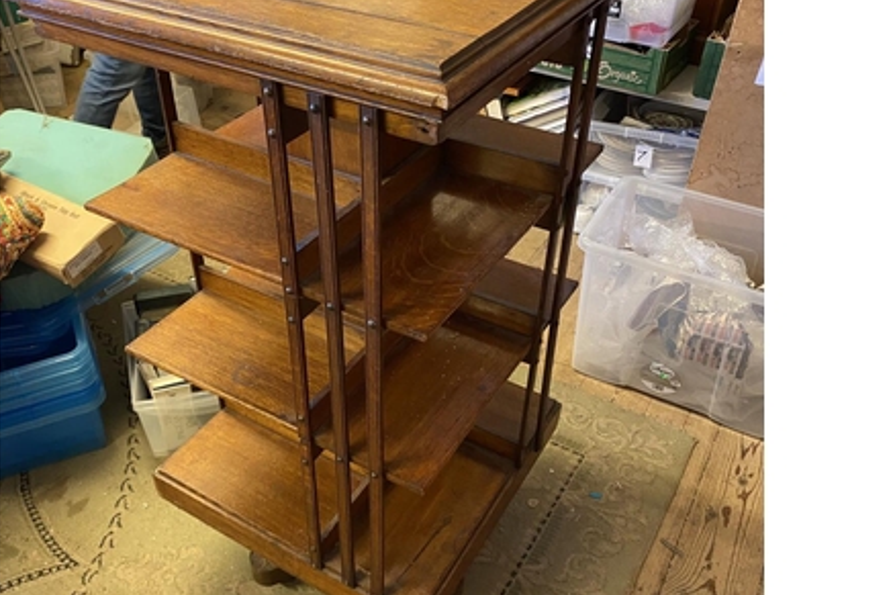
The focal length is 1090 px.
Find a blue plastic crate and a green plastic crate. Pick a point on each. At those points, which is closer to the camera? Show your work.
Blue plastic crate: pixel (52, 405), depth ≈ 190.1 cm
Green plastic crate: pixel (638, 64), depth ≈ 229.0 cm
Compare the depths: 190.1 < 229.0
Closer: blue plastic crate
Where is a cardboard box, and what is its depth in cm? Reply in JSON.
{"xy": [736, 111], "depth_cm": 214.5}
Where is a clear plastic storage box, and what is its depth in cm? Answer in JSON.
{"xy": [675, 299], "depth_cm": 202.7}
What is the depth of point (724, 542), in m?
1.851
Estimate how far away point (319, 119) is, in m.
1.205
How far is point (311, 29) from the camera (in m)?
1.186
